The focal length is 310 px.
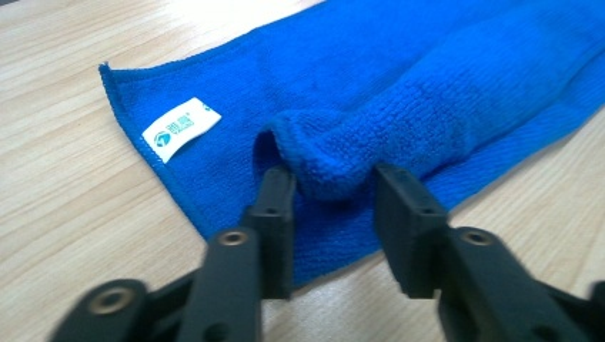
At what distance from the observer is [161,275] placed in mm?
116

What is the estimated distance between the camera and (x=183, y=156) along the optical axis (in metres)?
0.143

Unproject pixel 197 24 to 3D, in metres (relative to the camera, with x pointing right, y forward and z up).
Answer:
(-0.070, 0.203, 0.097)

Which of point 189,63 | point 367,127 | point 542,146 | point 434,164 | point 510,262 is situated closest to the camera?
point 510,262

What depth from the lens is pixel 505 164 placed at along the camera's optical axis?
5.72 inches

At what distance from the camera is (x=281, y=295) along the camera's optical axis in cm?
7.7

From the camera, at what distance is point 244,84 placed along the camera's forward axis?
17.1cm

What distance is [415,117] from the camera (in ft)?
0.374

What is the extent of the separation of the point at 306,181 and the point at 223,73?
0.351ft

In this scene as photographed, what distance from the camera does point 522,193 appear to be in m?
0.140

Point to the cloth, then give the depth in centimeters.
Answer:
(428,86), 12.2 centimeters

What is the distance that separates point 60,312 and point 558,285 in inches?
7.27

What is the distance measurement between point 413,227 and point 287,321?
6.3 cm

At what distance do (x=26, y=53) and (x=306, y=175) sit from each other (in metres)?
0.200

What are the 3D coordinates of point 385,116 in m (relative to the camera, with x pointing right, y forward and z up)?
(0.029, 0.110, 0.020)

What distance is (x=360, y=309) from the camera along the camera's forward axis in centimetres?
11.2

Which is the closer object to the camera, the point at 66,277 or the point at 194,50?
the point at 66,277

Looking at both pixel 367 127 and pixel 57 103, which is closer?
pixel 367 127

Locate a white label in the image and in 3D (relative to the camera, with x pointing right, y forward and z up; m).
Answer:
(179, 128), at (-0.061, 0.152, 0.021)
